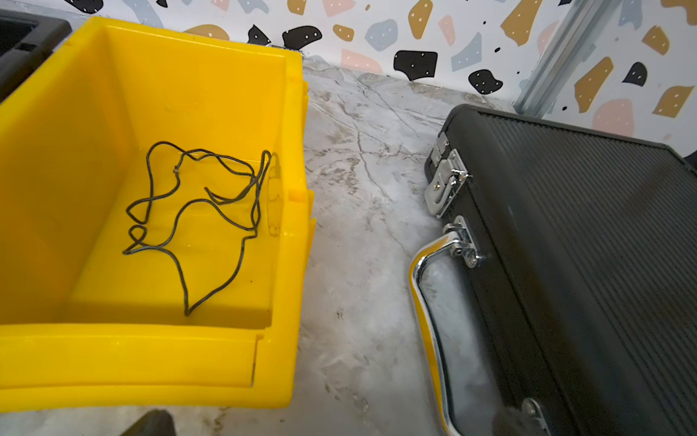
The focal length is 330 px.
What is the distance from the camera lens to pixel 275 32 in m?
0.408

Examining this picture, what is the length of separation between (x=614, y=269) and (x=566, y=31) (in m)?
0.362

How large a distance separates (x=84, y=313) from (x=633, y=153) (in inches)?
14.68

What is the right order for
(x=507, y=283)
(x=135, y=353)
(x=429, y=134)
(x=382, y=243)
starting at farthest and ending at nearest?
(x=429, y=134) → (x=382, y=243) → (x=507, y=283) → (x=135, y=353)

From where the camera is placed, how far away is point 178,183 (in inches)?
8.56

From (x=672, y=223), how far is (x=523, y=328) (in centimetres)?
12.7

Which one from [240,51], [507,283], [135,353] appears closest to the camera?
[135,353]

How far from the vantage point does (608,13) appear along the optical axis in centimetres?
38.9

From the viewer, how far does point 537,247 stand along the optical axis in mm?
168

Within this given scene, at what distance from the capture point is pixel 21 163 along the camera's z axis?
12.4 cm

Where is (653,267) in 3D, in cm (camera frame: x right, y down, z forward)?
(15.4, 2.4, 17.5)

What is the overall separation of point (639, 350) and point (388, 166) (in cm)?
19.9

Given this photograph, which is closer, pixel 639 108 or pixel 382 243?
pixel 382 243

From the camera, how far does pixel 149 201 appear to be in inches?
8.00

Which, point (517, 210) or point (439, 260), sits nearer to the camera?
point (517, 210)

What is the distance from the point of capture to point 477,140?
22.3 centimetres

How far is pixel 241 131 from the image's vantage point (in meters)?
0.231

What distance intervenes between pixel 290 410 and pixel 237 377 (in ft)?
0.143

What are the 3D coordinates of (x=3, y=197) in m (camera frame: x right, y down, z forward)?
(-0.125, -0.007, 0.116)

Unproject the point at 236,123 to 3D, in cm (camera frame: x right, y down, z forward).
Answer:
(-7.7, -5.9, 22.7)

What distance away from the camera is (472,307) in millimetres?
200

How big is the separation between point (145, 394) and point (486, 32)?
0.470 m
